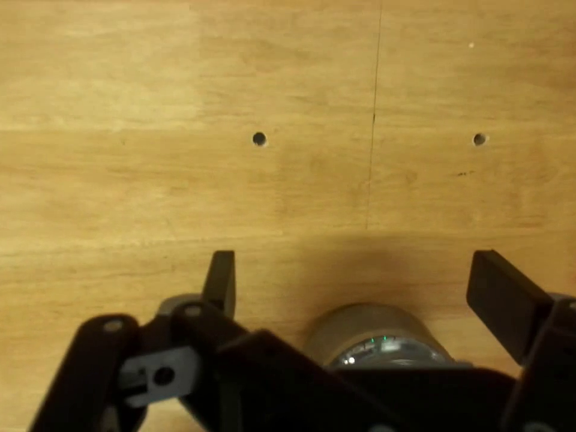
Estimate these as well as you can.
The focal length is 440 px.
Prompt: Calculate the distance from the spot at pixel x=164, y=50 to the spot at pixel x=484, y=189. Measure in centimeters. No need to be exact. Spell it out.
Response: twenty-five centimetres

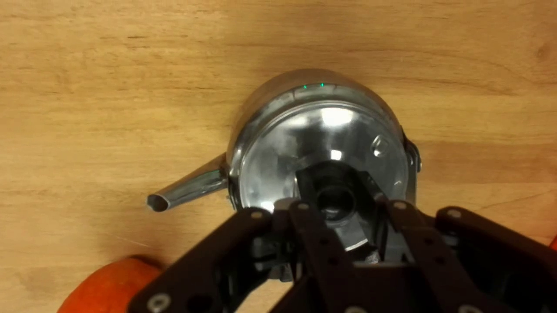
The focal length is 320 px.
Prompt: Calculate the distance from the spot at pixel x=372, y=266 to the spot at pixel x=428, y=55. Measure in centimeters. No need to be exact. Spell it out.
Response: nineteen centimetres

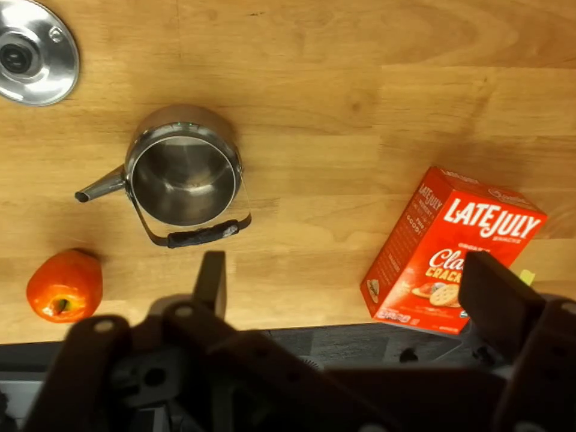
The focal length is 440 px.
Prompt: Calculate the distance from the spot at pixel x=377, y=258 to the spot at pixel x=251, y=67. Measure in centimeters. No need to be exact. Spell it out.
Response: thirty centimetres

